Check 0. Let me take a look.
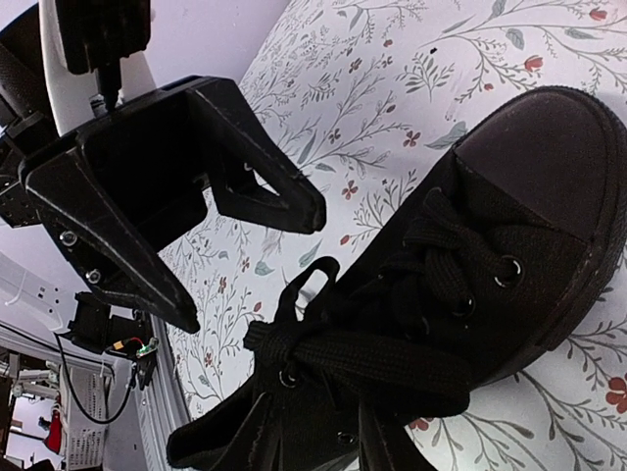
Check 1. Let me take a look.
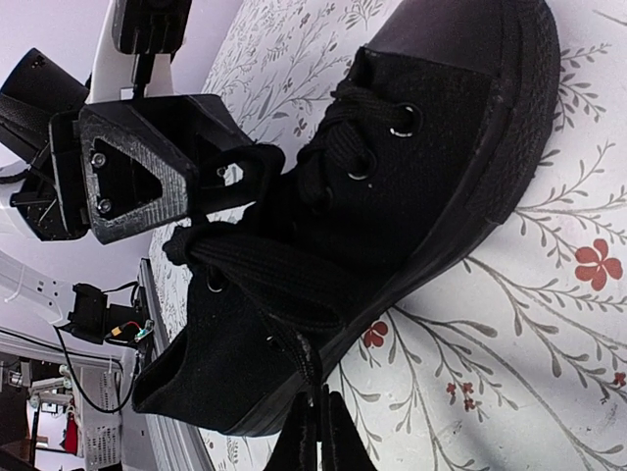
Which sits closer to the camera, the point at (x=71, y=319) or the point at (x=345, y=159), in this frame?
point at (x=345, y=159)

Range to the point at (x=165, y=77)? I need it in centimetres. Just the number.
16

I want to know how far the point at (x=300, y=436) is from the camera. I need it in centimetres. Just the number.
7

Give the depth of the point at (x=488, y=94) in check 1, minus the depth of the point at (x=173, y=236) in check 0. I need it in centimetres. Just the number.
-8

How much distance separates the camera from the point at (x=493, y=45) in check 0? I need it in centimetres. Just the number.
16

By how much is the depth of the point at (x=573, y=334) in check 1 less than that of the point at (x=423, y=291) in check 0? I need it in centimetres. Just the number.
3

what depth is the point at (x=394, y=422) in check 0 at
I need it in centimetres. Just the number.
7

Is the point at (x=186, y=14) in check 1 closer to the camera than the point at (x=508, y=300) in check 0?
No.

